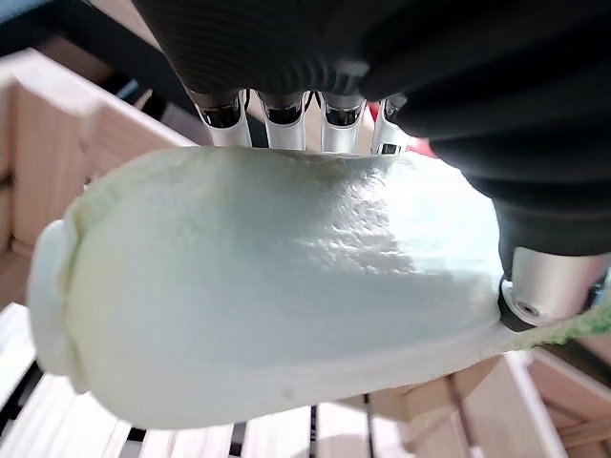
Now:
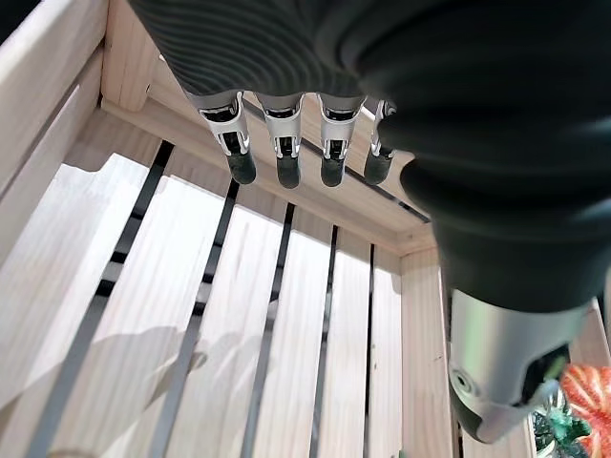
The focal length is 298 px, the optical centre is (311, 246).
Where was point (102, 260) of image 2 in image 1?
out of view
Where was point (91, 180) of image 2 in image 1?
out of view
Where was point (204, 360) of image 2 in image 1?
out of view
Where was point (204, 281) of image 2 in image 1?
out of view
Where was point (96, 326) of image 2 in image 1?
out of view
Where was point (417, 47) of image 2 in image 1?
on the gripper
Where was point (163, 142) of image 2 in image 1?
hidden
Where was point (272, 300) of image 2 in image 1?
out of view
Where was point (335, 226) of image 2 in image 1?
hidden
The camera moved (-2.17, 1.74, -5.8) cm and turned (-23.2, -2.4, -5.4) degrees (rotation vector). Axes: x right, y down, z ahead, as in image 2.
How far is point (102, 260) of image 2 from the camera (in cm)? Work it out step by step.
Match in image 1: out of view, so can't triangulate
Depth by eye ≈ 25.3 cm
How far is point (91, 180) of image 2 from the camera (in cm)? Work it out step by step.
Match in image 1: out of view, so can't triangulate
Depth by eye ≈ 26.3 cm
